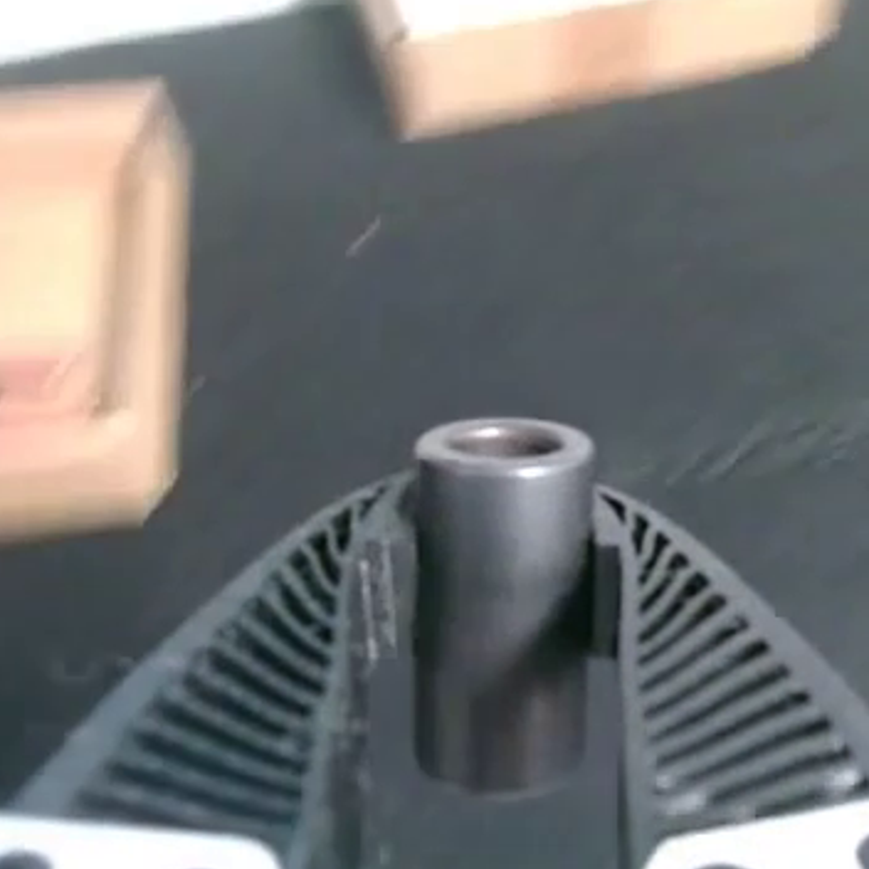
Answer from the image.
<question>More than 0.7 centimetres wide: is that true of the dark sleeve at <497, 601>?
A: Yes
B: No</question>
<answer>A</answer>
<question>Estimate the physical length of the dark sleeve at <497, 601> from the picture.
A: 4 centimetres
B: 13 centimetres
C: 7 centimetres</question>
<answer>A</answer>
